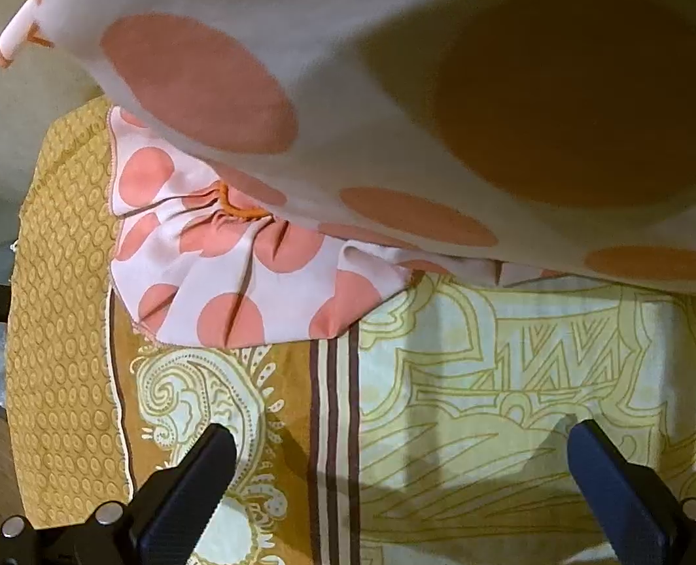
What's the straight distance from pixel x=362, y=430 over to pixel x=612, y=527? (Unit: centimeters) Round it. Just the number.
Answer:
10
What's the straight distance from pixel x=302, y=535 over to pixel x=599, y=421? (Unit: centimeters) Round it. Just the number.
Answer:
13
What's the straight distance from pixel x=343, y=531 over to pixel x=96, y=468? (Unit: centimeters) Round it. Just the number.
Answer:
17
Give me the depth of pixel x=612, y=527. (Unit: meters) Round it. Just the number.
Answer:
0.07
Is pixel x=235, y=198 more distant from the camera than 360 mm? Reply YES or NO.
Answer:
NO
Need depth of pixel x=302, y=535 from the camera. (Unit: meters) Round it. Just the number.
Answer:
0.15
